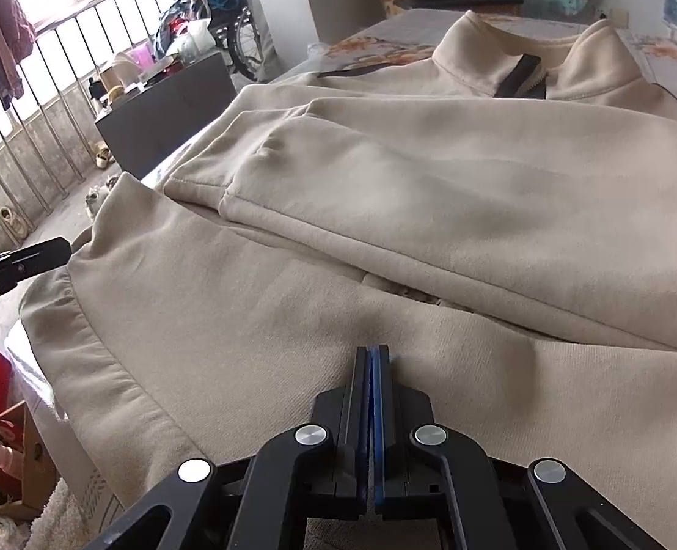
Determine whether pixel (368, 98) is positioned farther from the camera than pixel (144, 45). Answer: No
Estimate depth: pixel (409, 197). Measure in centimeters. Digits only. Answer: 15.6
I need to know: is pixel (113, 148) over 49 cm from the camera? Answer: Yes
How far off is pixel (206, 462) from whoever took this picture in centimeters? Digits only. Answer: 6.9
